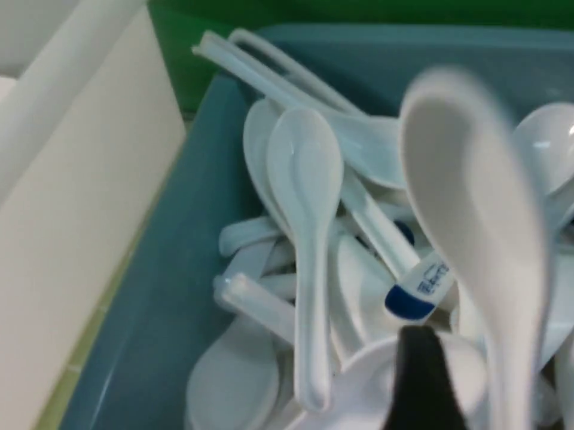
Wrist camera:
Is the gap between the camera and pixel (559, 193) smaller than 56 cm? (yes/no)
Yes.

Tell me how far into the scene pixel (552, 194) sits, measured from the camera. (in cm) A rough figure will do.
27 cm or so.

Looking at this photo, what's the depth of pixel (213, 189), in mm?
288 mm from the camera.

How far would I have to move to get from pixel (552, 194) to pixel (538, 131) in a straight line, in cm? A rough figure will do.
Around 4 cm, point to point.

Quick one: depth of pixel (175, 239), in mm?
263 mm, roughly.

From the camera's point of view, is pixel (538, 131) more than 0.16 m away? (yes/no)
Yes.

